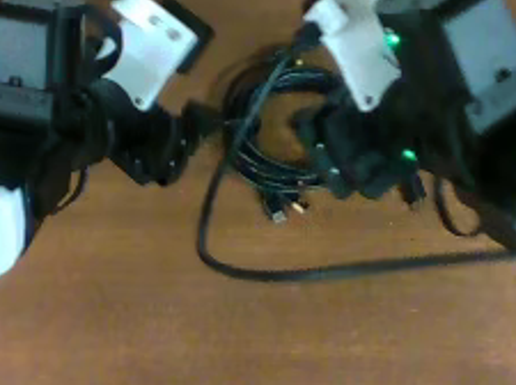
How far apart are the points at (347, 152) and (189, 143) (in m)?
0.161
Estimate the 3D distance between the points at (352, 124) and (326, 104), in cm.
2.2
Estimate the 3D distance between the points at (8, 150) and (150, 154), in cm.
16.3
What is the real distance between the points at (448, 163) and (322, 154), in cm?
10.4
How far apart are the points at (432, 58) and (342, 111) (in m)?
0.108
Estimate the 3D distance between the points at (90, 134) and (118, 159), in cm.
6.9
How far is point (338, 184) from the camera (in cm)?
67.2
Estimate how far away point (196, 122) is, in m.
0.761
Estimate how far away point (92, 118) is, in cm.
71.1
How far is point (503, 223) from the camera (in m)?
0.497
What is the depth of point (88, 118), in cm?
70.7
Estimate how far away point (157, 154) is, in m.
0.752
